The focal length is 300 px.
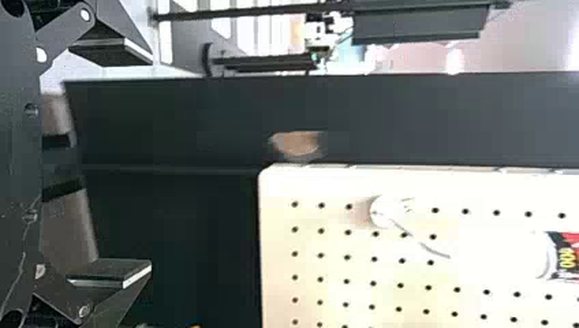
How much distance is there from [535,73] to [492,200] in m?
0.130

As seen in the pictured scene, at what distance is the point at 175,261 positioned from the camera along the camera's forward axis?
1.336 feet

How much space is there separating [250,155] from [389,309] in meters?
0.233

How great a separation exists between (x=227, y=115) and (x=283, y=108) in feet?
0.219

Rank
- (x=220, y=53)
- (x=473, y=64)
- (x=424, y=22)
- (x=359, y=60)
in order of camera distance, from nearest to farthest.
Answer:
(x=424, y=22)
(x=220, y=53)
(x=473, y=64)
(x=359, y=60)

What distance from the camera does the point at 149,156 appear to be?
37.3 centimetres

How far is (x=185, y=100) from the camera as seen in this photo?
0.348 meters

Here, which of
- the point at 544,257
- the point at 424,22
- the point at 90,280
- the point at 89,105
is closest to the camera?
the point at 90,280

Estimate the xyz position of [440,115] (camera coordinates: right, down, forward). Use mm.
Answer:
(156, -49, 305)

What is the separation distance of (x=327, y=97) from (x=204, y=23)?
2.536 m

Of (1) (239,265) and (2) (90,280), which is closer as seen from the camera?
(2) (90,280)

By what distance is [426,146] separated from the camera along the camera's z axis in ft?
1.029

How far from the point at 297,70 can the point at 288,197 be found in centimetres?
262.2

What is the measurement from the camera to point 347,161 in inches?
13.05

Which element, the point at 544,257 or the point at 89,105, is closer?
the point at 544,257

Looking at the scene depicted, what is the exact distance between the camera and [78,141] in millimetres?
388

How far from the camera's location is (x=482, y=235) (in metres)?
0.295

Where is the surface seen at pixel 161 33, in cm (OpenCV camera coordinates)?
(-81.9, -82.8, 187.6)

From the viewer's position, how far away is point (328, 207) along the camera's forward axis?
31.5 centimetres

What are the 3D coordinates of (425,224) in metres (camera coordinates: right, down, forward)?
(0.139, 0.064, 0.302)

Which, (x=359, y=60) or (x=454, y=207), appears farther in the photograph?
(x=359, y=60)

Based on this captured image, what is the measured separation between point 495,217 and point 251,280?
0.954ft

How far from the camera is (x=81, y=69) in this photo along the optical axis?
1274 millimetres
